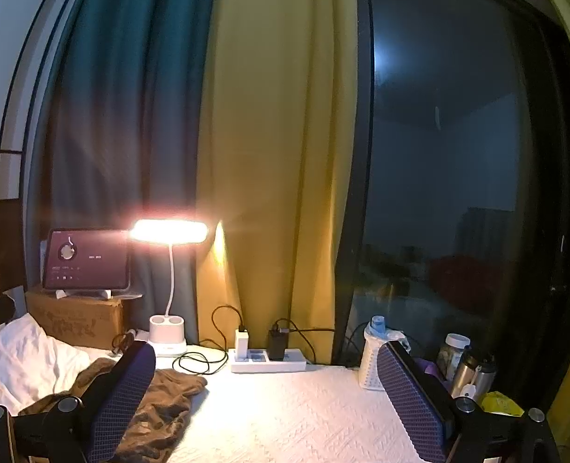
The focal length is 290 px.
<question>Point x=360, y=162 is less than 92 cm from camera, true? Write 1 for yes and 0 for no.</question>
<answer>1</answer>
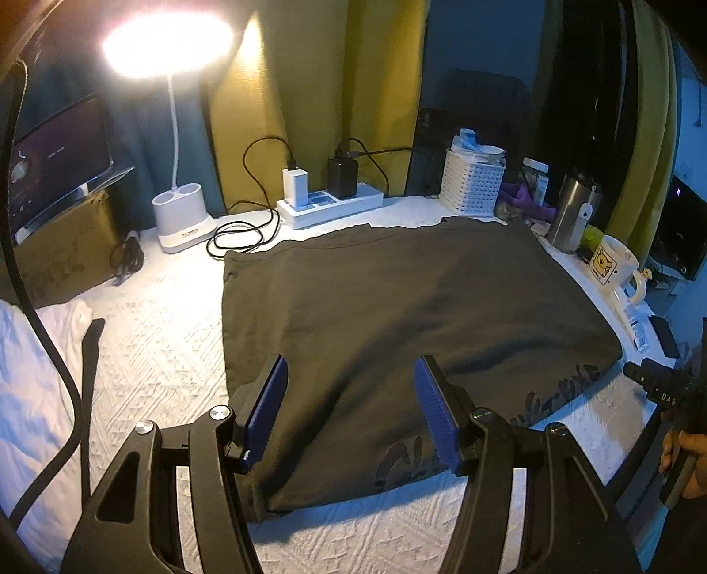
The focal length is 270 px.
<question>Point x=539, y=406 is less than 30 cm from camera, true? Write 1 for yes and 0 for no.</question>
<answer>1</answer>
